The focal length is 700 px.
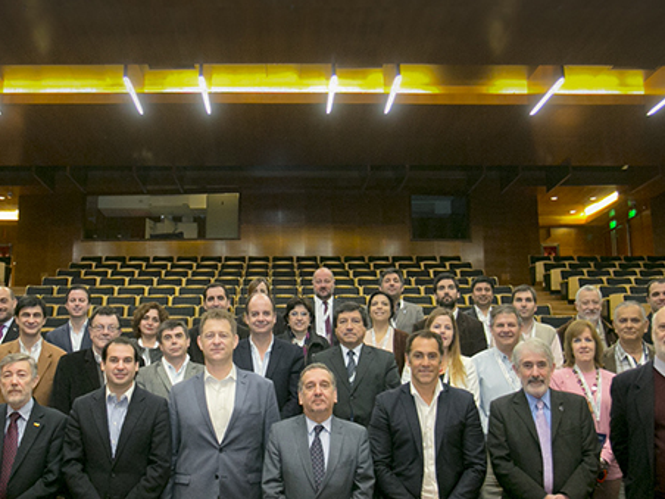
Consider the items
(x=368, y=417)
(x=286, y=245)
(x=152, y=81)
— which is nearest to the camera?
(x=368, y=417)

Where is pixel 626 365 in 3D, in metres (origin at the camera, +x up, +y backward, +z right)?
(-0.51, -3.26, 1.27)

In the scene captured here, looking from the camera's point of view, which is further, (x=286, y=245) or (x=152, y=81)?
(x=286, y=245)

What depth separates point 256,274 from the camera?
30.7ft

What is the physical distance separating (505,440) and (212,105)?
6045 mm

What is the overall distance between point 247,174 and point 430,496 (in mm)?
9107

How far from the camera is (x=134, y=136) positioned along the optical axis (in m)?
8.78

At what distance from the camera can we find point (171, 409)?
2552mm

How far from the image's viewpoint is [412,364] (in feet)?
8.54

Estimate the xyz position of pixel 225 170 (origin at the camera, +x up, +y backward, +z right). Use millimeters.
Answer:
(1251, -10851, -1702)

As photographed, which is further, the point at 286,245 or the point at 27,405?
the point at 286,245

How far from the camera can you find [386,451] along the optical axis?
2534 millimetres

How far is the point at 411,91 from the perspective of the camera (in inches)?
308

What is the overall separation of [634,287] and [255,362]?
6304mm

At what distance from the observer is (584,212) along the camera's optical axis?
15.4 metres

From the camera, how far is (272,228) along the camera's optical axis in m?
11.8

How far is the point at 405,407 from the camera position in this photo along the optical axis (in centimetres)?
257

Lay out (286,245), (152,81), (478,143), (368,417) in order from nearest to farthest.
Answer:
(368,417) < (152,81) < (478,143) < (286,245)

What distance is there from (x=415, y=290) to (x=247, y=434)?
5541 millimetres

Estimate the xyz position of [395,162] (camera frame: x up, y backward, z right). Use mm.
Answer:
(1278, -10475, 881)

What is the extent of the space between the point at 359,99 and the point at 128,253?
18.5 feet

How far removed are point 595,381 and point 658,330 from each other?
0.49 metres

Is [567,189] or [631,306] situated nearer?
[631,306]
